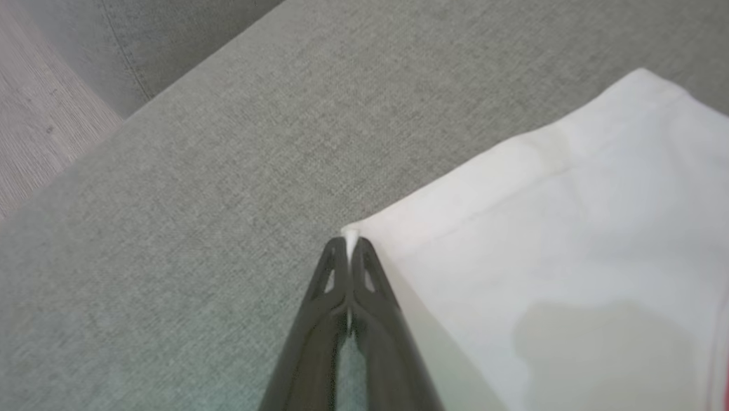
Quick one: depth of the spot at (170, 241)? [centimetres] 11.3 centimetres
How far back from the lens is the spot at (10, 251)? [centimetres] 11.6 centimetres
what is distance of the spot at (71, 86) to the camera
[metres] 0.535 metres
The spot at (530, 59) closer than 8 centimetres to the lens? no
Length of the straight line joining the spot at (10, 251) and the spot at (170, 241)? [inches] 2.6 inches
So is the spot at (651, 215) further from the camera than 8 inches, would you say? no
